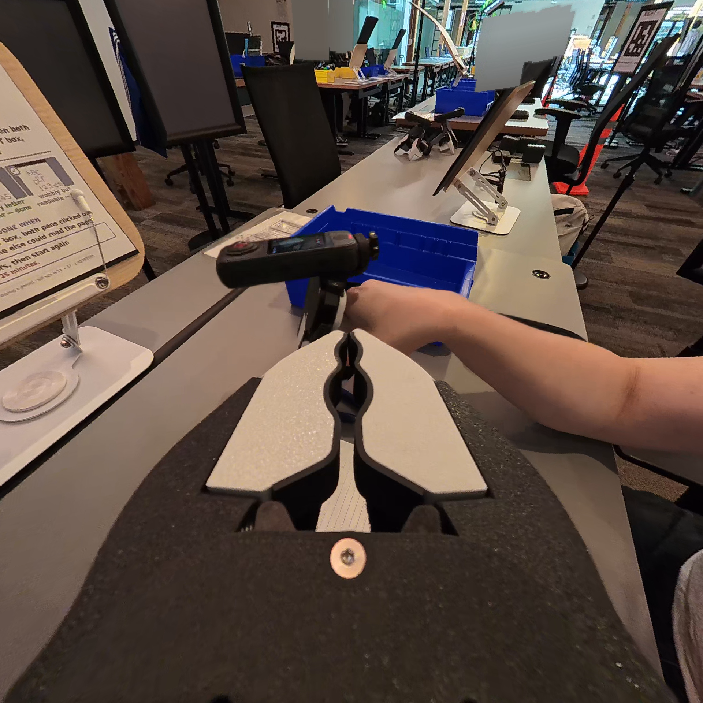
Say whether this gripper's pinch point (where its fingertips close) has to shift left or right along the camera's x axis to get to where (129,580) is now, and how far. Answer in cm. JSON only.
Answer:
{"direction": "left", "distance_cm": 3.6}

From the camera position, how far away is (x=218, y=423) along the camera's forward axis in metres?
0.08

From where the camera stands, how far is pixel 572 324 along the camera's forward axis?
497 mm

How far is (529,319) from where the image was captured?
0.50 m

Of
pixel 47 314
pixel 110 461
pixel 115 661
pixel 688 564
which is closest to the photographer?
pixel 115 661

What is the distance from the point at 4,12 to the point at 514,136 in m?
1.77

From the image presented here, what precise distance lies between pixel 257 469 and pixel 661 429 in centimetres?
36.9

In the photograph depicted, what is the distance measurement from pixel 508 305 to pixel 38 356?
73.3 cm

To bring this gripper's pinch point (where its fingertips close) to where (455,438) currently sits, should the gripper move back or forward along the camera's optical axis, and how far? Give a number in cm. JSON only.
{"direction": "back", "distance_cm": 6.7}

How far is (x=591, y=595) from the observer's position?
1.93 inches

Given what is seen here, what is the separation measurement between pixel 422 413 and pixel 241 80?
2.62 metres

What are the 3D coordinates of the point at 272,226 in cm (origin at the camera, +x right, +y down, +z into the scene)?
(-19.9, -31.2, 73.9)

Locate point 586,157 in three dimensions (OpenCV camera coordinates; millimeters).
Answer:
(1411, -1165, 1772)

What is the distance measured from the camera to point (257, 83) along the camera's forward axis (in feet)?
3.19

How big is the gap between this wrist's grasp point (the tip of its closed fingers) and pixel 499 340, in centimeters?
18.8

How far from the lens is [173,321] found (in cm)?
47.9

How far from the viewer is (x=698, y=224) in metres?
2.50

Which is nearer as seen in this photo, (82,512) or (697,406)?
(697,406)

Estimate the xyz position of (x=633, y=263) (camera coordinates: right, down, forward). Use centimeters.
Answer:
(195.5, -61.0, 204.4)

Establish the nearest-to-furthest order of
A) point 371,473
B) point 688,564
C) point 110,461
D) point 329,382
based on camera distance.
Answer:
point 371,473 < point 329,382 < point 110,461 < point 688,564

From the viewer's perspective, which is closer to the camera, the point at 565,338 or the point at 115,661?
the point at 115,661

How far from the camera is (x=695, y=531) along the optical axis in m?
0.39

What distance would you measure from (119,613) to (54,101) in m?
1.14

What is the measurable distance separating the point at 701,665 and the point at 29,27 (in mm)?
1462

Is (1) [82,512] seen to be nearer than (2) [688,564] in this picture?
Yes

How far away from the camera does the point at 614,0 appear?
420.1 cm

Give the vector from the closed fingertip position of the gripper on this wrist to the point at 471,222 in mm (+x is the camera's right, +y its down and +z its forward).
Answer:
(350, -368, 711)
